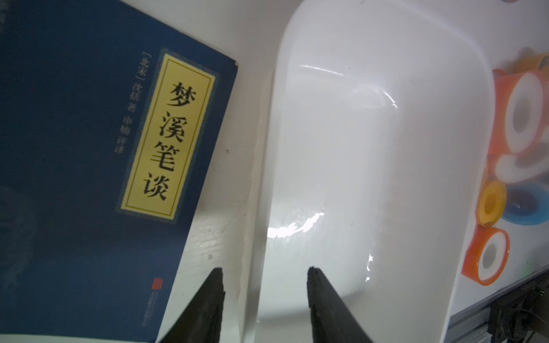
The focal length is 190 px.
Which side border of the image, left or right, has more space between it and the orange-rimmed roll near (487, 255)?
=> left
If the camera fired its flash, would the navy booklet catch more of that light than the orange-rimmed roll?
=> yes
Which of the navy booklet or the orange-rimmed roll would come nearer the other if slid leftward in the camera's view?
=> the orange-rimmed roll
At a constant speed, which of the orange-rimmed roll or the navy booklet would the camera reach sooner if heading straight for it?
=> the navy booklet
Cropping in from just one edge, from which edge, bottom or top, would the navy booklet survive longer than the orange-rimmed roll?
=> bottom
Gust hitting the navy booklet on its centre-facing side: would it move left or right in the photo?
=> left
